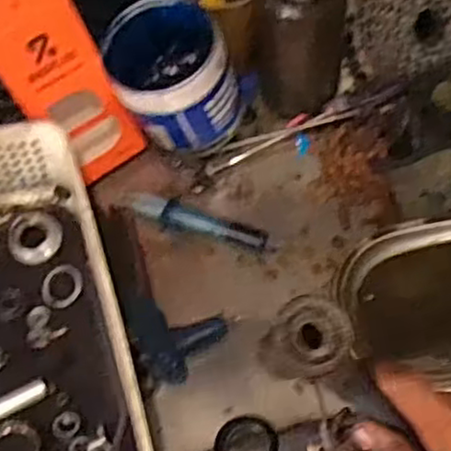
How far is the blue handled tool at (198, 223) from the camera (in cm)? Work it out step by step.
Opposite edges: (128, 203), (269, 238)
Physical size parallel to the image plane ≈ 13.2 cm
Size in pixels = √((269 − 128)² + (238 − 203)²) = 145 px
Focal length ≈ 690 px
Depth = focal length × physical size ÷ size in pixels = 690 × 13.2 ÷ 145 = 62.8 cm
